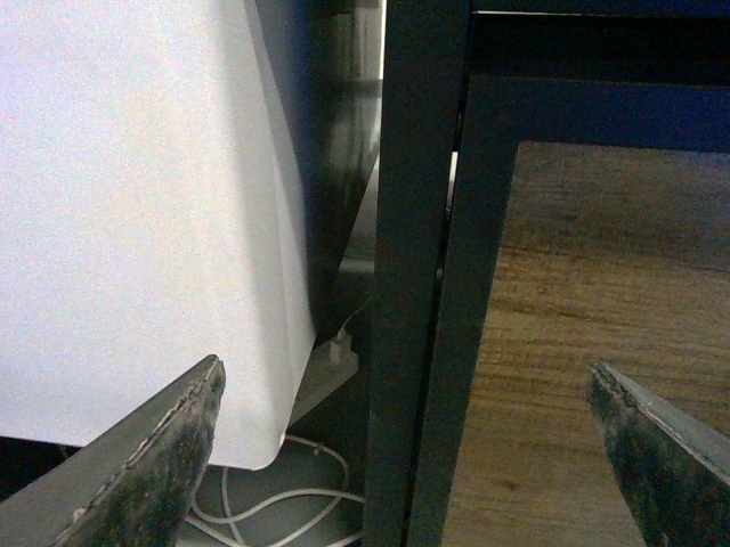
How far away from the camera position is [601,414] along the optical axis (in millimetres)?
95

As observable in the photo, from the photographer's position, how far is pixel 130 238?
8.37 inches

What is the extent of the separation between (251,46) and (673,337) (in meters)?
0.262

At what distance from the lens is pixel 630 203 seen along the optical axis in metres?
0.212

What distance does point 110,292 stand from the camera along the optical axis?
0.231m

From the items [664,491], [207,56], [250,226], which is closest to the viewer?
[664,491]

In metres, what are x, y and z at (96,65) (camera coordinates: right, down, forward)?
(-0.102, -0.081, 0.172)

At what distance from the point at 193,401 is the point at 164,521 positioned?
0.020m

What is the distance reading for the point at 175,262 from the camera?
0.216m

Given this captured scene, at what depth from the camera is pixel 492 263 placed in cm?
21.5

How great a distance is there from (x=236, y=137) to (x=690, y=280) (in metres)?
0.231

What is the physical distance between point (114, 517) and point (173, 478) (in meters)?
0.016

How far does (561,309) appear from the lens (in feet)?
0.816

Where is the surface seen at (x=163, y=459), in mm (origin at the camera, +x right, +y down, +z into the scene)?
(-34, 30, 76)

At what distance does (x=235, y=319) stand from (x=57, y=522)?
176mm

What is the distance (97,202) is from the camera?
20.5 centimetres

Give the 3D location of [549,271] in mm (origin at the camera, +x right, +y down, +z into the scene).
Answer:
(97, -3, 238)

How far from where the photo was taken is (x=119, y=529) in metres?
0.065

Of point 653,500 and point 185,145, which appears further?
point 185,145

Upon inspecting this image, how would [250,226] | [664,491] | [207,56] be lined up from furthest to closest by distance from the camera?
1. [250,226]
2. [207,56]
3. [664,491]

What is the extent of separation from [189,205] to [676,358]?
27.0 centimetres

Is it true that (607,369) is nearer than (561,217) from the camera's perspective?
Yes
